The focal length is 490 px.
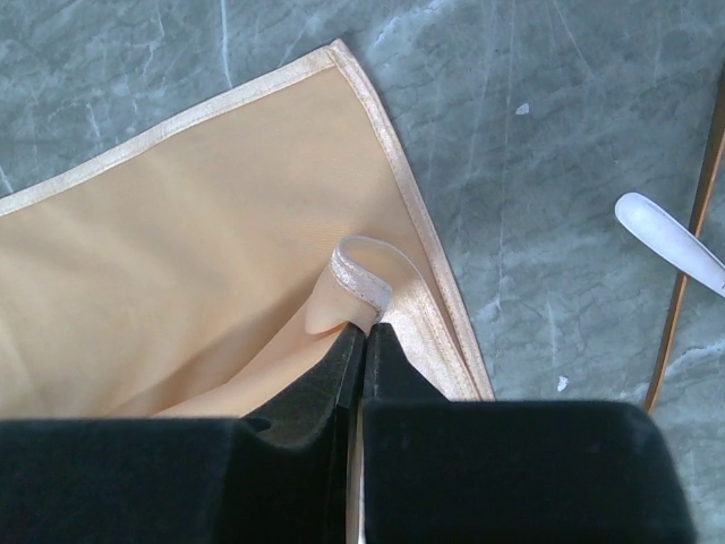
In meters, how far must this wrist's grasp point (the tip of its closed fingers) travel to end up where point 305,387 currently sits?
0.058

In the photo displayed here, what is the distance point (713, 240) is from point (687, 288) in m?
0.021

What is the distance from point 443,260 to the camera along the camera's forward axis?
8.40 inches

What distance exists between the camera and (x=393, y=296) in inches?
8.12

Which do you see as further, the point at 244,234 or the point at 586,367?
the point at 244,234

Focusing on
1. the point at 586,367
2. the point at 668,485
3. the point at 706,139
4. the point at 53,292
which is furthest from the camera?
the point at 53,292

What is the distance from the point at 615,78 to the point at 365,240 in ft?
0.389

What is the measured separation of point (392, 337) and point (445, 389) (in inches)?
4.04

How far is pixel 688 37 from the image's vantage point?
0.173 m

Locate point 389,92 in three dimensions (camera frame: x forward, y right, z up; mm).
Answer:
(206, 11, 76)

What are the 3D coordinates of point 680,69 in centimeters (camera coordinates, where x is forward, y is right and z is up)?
(17.6, 11.9, 7.6)

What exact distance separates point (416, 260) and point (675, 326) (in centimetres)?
10.9

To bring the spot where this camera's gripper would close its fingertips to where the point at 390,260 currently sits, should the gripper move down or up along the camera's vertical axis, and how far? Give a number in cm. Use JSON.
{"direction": "up", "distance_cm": 2.3}

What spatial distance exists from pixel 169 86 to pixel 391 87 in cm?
10.5

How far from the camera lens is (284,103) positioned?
8.59 inches

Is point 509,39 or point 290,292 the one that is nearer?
point 509,39

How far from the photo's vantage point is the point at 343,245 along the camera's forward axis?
0.695 feet

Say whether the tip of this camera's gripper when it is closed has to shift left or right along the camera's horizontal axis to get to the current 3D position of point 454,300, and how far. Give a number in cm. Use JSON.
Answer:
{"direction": "right", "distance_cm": 3.8}

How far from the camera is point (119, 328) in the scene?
265 millimetres

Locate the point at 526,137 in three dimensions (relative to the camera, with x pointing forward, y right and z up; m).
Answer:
(0.195, 0.066, 0.054)

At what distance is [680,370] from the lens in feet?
0.643

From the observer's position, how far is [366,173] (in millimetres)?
215

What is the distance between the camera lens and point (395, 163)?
0.211 metres

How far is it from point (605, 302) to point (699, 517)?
0.347 feet

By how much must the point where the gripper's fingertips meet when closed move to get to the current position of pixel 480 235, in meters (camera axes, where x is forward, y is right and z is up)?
(0.058, 0.048, 0.034)

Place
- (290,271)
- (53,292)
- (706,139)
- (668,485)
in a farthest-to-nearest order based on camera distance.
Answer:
(53,292), (290,271), (706,139), (668,485)
